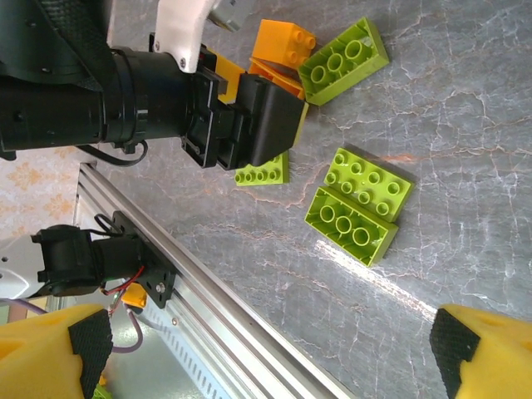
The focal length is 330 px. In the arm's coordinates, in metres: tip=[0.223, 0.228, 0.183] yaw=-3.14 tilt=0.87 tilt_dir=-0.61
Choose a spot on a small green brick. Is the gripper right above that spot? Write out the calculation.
Small green brick: pixel (274, 172)
Where the gripper would land: (447, 250)
Error right in the picture ≈ -0.139 m
Error up in the picture ≈ 0.057 m
Picture right, in the arm's axes = (cos(yaw), sin(yaw)) = (cos(-3.14), sin(-3.14)) = (-1.000, -0.002)
Picture up, in the arm's axes = (-sin(yaw), cos(yaw)) = (0.002, -1.000)
Move = error right × picture right + error up × picture up = -0.139 × (-1.000, -0.002) + 0.057 × (0.002, -1.000) = (0.139, -0.057) m
Goal = tip + move = (0.223, 0.228) + (0.139, -0.057) = (0.362, 0.171) m
Length of the move = √(0.139² + (-0.057)²) = 0.150 m
Lined up (within 0.02 m)? 0.150 ≥ 0.02, so no
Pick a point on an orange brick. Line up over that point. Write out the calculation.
Orange brick: pixel (283, 43)
Where the gripper would land: (447, 250)
Error right in the picture ≈ -0.110 m
Error up in the picture ≈ 0.160 m
Picture right, in the arm's axes = (cos(yaw), sin(yaw)) = (cos(-3.14), sin(-3.14)) = (-1.000, -0.002)
Picture up, in the arm's axes = (-sin(yaw), cos(yaw)) = (0.002, -1.000)
Move = error right × picture right + error up × picture up = -0.110 × (-1.000, -0.002) + 0.160 × (0.002, -1.000) = (0.110, -0.160) m
Goal = tip + move = (0.223, 0.228) + (0.110, -0.160) = (0.333, 0.068) m
Length of the move = √(0.110² + (-0.160)²) = 0.194 m
Lined up before the move (within 0.02 m)? 0.194 ≥ 0.02, so no
